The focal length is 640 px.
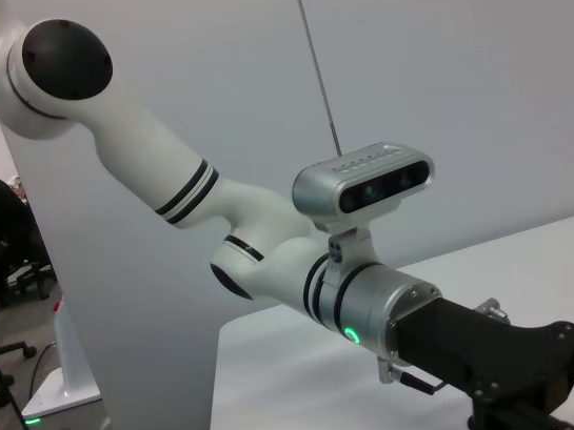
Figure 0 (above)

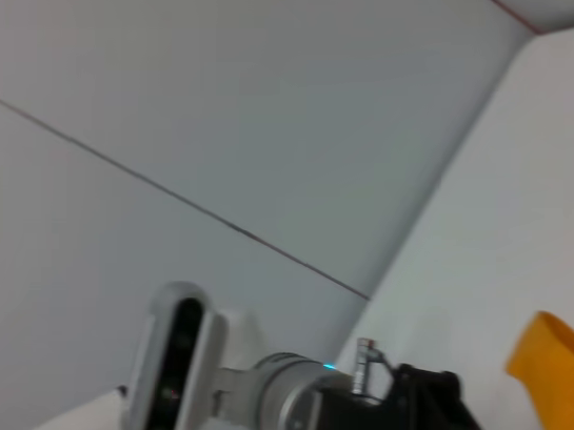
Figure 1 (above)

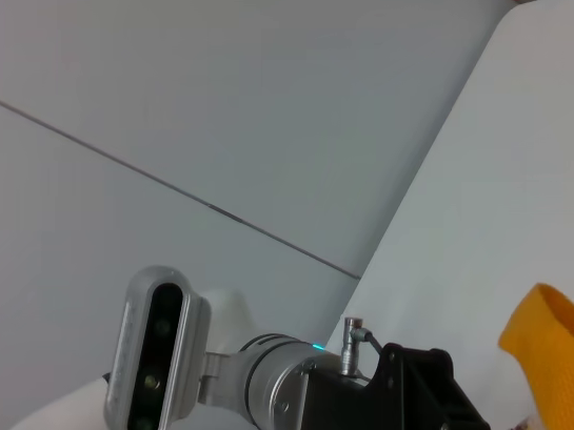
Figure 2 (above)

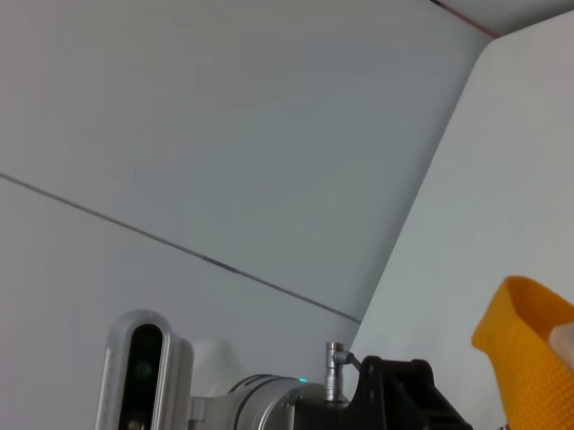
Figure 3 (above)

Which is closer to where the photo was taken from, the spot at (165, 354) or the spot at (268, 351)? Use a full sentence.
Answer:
Checking the spot at (165, 354) against the spot at (268, 351), the one with less depth is the spot at (165, 354).
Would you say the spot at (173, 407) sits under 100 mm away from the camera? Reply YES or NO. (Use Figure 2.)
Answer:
NO
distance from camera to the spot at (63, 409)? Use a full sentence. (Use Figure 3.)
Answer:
The spot at (63, 409) has a depth from the camera of 752 mm.
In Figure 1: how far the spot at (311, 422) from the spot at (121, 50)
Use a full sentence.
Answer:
Between the spot at (311, 422) and the spot at (121, 50), the distance is 541 mm.
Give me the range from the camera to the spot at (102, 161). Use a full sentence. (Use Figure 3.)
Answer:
Measured from the camera, the spot at (102, 161) is 740 mm away.
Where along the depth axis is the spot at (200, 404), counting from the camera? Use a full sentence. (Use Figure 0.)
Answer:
From where the picture was taken, the spot at (200, 404) is about 893 mm away.
